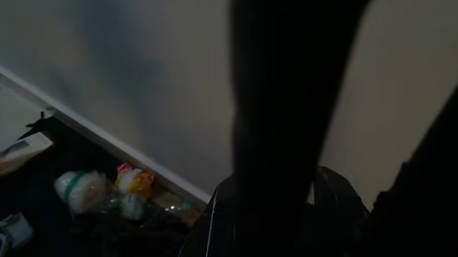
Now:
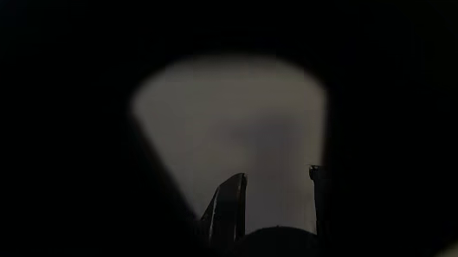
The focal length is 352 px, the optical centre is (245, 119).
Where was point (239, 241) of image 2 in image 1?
on the gripper
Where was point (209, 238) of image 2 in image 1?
on the gripper
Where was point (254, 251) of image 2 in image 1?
on the gripper
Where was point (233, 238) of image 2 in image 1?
on the gripper
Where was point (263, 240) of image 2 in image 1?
on the gripper
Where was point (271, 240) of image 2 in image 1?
on the gripper
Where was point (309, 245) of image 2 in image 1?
on the gripper
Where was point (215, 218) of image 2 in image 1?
on the gripper
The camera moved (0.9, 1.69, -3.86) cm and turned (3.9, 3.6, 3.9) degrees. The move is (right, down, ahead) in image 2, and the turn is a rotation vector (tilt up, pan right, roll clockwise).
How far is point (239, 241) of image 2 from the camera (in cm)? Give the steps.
Same point in image 1: it moves with the camera, so can't triangulate
Depth ≈ 8.2 cm
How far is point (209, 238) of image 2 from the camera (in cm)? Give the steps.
Same point in image 1: it moves with the camera, so can't triangulate
Depth ≈ 8.8 cm
